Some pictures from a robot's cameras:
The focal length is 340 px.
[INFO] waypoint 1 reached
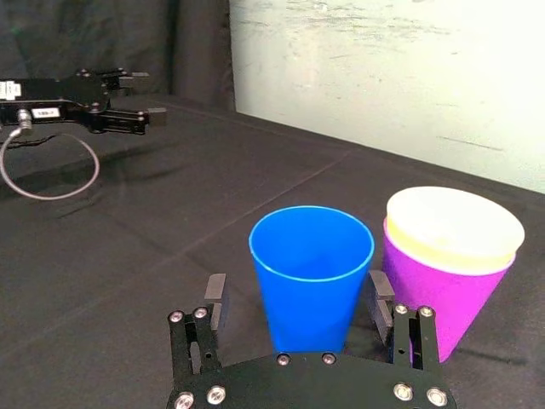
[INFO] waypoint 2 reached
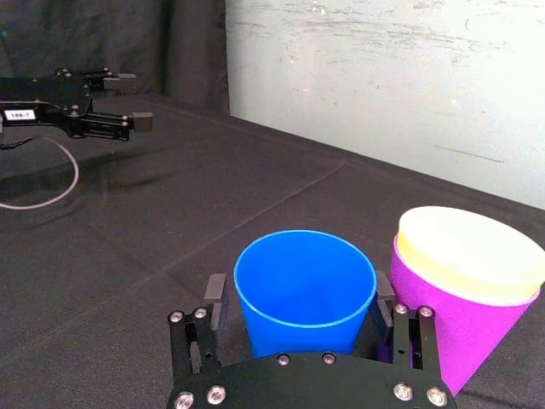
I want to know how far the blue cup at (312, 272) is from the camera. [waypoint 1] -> Looks like 0.219 m.
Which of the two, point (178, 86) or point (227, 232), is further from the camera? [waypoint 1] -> Point (178, 86) is more distant.
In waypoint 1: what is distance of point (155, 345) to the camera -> About 0.213 m from the camera.
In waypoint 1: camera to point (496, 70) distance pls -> Approximately 0.572 m.
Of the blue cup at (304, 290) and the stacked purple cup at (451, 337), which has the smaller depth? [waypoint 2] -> Closer: the stacked purple cup
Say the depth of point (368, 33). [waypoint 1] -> The depth is 0.702 m.
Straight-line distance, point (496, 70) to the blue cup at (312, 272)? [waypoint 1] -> That's roughly 0.575 m.
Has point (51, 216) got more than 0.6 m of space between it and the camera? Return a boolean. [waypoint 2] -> false
